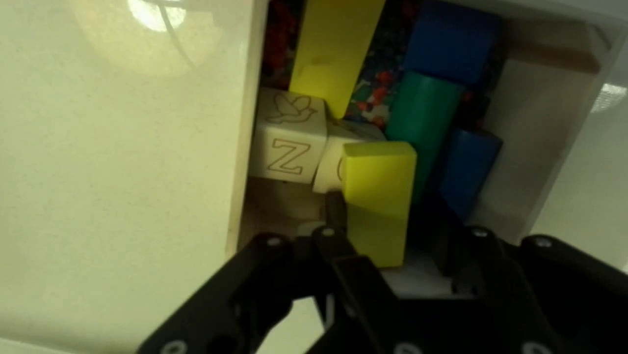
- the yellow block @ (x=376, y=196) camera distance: 6.1 inches
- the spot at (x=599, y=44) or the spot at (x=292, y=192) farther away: the spot at (x=292, y=192)
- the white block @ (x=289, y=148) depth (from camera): 6.0 inches
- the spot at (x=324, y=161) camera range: 6.1 inches
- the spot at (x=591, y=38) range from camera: 5.0 inches
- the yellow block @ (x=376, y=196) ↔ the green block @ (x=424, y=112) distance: 1.7 inches
